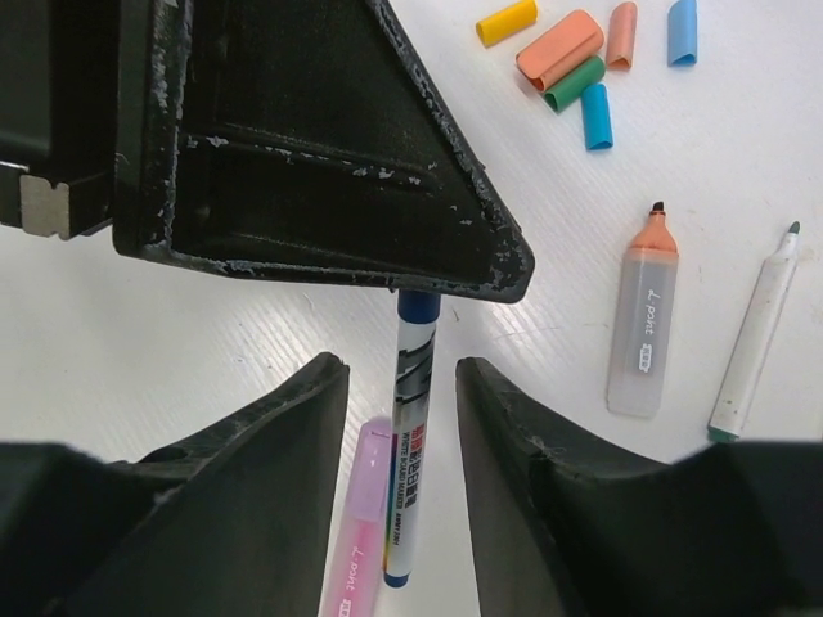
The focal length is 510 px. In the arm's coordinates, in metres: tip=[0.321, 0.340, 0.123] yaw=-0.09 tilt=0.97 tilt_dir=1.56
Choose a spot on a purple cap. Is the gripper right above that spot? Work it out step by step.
Purple cap: pixel (367, 498)
Spot straight below the gripper: (399, 367)
Error right in the picture ≈ -0.028 m
Error up in the picture ≈ -0.066 m
Picture right, in the arm's axes = (cos(yaw), sin(yaw)) = (cos(-0.09), sin(-0.09)) = (0.996, -0.090)
Picture up, in the arm's axes = (-sin(yaw), cos(yaw)) = (0.090, 0.996)
Move = error right · picture right + error up · picture up = -0.028 · (0.996, -0.090) + (-0.066) · (0.090, 0.996) = (-0.034, -0.063) m
Target = tip + move = (0.321, 0.340) + (-0.034, -0.063) = (0.287, 0.277) m
Distance to move = √((-0.034)² + (-0.063)²) = 0.072 m
Lined up (within 0.02 m)? 0.072 ≥ 0.02, so no
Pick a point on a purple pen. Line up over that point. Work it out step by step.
Purple pen: pixel (358, 549)
Spot straight below the gripper: (399, 367)
Error right in the picture ≈ -0.033 m
Error up in the picture ≈ -0.090 m
Picture right, in the arm's axes = (cos(yaw), sin(yaw)) = (cos(-0.09), sin(-0.09)) = (0.996, -0.090)
Picture up, in the arm's axes = (-sin(yaw), cos(yaw)) = (0.090, 0.996)
Move = error right · picture right + error up · picture up = -0.033 · (0.996, -0.090) + (-0.090) · (0.090, 0.996) = (-0.041, -0.087) m
Target = tip + move = (0.321, 0.340) + (-0.041, -0.087) = (0.280, 0.253) m
Distance to move = √((-0.041)² + (-0.087)²) = 0.096 m
Already lined up (within 0.02 m)? 0.096 ≥ 0.02, so no
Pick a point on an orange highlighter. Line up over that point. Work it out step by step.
Orange highlighter: pixel (650, 264)
Spot straight below the gripper: (399, 367)
Error right in the picture ≈ 0.105 m
Error up in the picture ≈ 0.046 m
Picture right, in the arm's axes = (cos(yaw), sin(yaw)) = (cos(-0.09), sin(-0.09)) = (0.996, -0.090)
Picture up, in the arm's axes = (-sin(yaw), cos(yaw)) = (0.090, 0.996)
Move = error right · picture right + error up · picture up = 0.105 · (0.996, -0.090) + 0.046 · (0.090, 0.996) = (0.109, 0.036) m
Target = tip + move = (0.321, 0.340) + (0.109, 0.036) = (0.430, 0.376) m
Distance to move = √(0.109² + 0.036²) = 0.115 m
Already lined up (within 0.02 m)? 0.115 ≥ 0.02, so no
